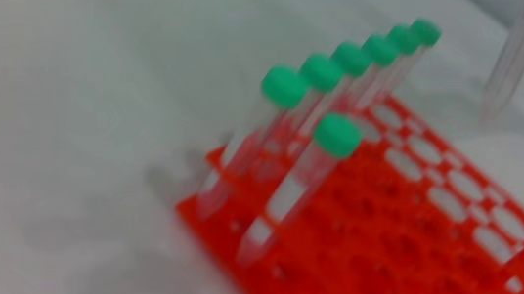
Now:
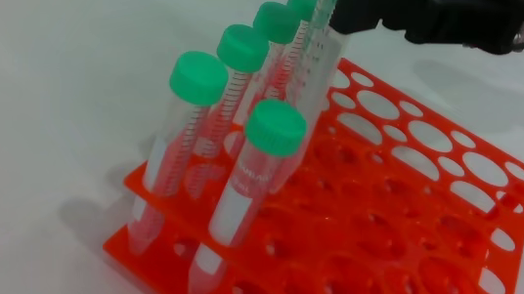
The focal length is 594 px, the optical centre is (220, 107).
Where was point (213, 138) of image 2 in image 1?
[280, 140]
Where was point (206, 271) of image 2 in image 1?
[256, 240]
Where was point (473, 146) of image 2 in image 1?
[503, 202]
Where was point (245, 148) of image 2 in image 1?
[310, 147]
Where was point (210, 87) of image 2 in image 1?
[292, 94]
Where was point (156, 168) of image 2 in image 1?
[234, 151]
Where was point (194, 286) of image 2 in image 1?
[242, 254]
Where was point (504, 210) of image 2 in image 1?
[520, 261]
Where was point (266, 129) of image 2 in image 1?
[329, 134]
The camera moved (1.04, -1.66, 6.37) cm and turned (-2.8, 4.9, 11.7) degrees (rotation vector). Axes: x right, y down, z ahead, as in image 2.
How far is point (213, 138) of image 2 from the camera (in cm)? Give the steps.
Match in image 1: (280, 140)
Lens distortion: small
With the camera's turn undone = (280, 140) rotated by (2.8, -4.9, -11.7) degrees = (232, 103)
Shift in y = 103 − 138 = -35 px
Pixels from centre = 103 − 107 = -4 px
Depth = (focal length × move down − pixels from centre × move ahead) / shift = (594 × (-1.66) − (-4) × 6.37) / (-35) = (-986.04 − (-25.48)) / (-35) = -960.56 / (-35) = 27.4 cm
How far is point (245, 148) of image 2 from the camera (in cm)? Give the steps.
Match in image 1: (310, 147)
Lens distortion: small
With the camera's turn undone = (310, 147) rotated by (2.8, -4.9, -11.7) degrees = (262, 104)
Shift in y = 104 − 148 = -44 px
Pixels from centre = 104 − 107 = -3 px
Depth = (focal length × move down − pixels from centre × move ahead) / shift = (594 × (-1.66) − (-3) × 6.37) / (-44) = (-986.04 − (-19.11)) / (-44) = -966.93 / (-44) = 22.0 cm
